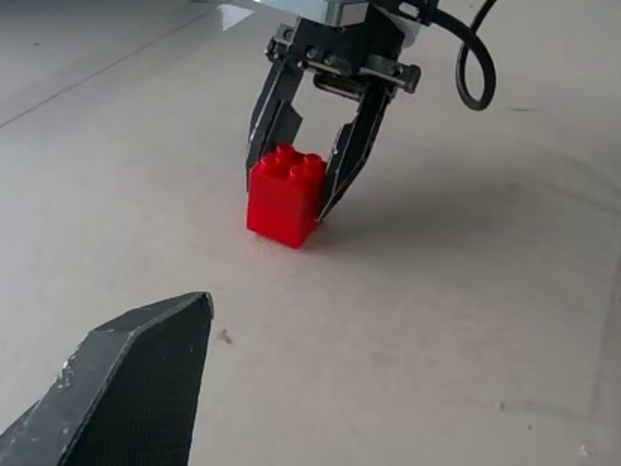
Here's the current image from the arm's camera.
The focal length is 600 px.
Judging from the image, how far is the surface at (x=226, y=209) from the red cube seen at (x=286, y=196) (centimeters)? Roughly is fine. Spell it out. Four centimetres
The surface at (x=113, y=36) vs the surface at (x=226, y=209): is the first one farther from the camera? Yes
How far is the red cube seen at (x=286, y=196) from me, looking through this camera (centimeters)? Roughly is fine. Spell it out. Twenty-eight centimetres
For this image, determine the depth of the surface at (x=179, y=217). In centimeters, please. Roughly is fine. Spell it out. Thirty centimetres
